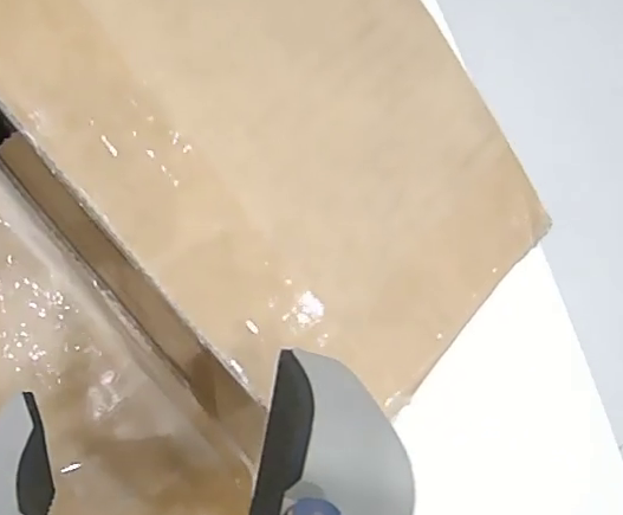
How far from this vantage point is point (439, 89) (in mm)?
184

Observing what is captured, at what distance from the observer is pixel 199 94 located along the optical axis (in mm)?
144

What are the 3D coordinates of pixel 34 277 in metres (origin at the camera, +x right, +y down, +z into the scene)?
(-0.067, 0.005, 0.131)

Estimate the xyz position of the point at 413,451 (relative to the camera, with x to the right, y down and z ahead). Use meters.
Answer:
(0.065, 0.126, 0.369)

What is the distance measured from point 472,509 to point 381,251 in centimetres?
29.3

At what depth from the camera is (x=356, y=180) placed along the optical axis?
16.3 cm

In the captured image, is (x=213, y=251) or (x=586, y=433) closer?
(x=213, y=251)

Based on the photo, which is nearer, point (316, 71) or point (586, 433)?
point (316, 71)

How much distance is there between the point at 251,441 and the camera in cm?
14.2

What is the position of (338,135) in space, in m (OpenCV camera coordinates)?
(0.006, -0.030, 0.163)

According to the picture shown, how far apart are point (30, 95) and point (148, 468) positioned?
0.304 ft

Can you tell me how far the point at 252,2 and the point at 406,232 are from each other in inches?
2.83

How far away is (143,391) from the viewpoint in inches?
5.43

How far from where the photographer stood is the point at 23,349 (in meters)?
0.130

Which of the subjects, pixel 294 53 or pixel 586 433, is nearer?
pixel 294 53

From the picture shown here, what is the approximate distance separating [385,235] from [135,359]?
0.075 meters

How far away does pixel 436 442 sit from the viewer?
0.377 m

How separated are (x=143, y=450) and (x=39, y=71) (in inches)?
3.64

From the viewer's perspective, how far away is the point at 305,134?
158 millimetres

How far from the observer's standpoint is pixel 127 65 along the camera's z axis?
0.444 feet

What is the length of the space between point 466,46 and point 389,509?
3.445 ft
